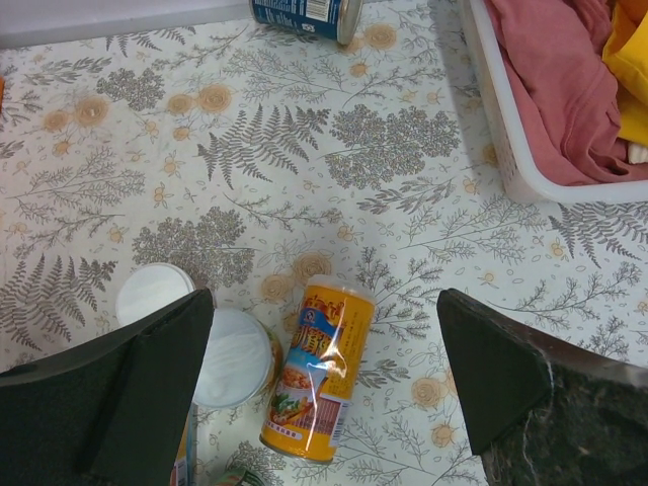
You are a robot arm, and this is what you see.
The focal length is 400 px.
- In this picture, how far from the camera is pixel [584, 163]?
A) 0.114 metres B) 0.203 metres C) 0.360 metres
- C)
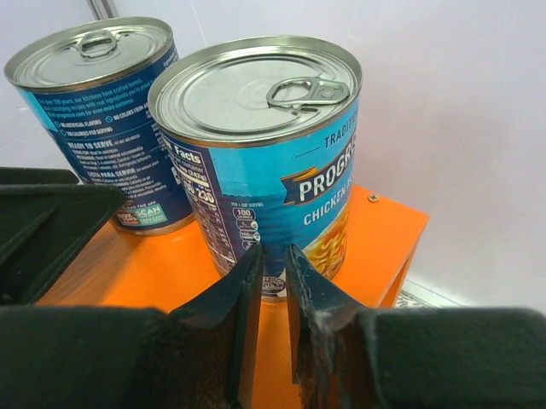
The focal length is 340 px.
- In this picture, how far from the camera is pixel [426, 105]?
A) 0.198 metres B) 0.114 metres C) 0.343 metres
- C)
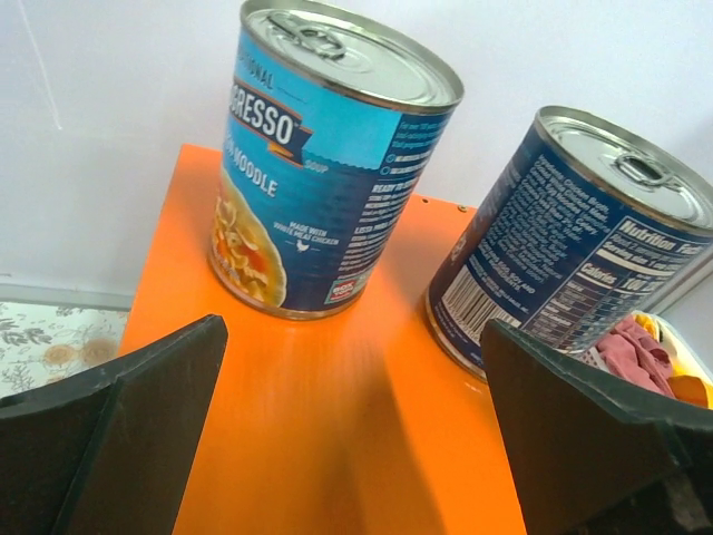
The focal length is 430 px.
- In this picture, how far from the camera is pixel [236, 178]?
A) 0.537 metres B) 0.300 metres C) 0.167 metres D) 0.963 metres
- C)
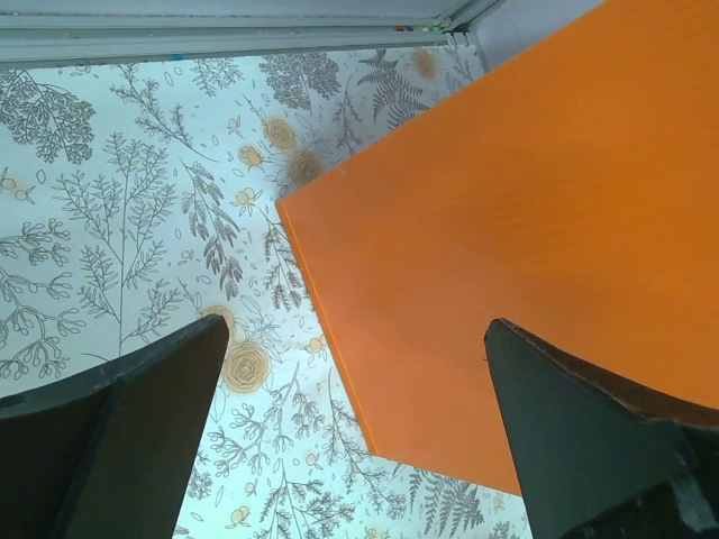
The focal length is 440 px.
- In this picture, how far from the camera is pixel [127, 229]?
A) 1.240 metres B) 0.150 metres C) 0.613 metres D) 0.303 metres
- D)
